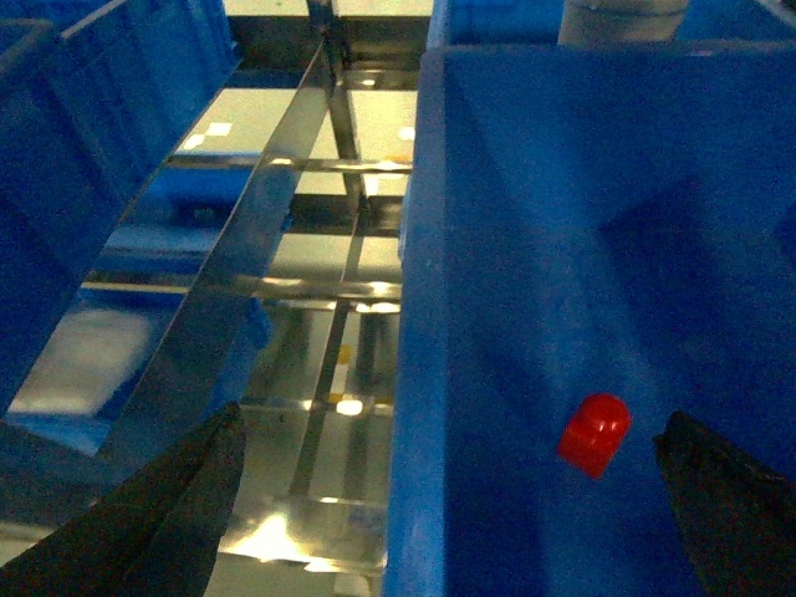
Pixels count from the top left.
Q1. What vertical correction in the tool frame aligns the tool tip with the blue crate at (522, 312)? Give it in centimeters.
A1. 14.0 down

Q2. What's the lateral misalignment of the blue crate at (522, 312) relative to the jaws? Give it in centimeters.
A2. 8.3 right

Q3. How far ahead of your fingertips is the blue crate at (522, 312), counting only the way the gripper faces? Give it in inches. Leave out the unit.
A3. 11.2

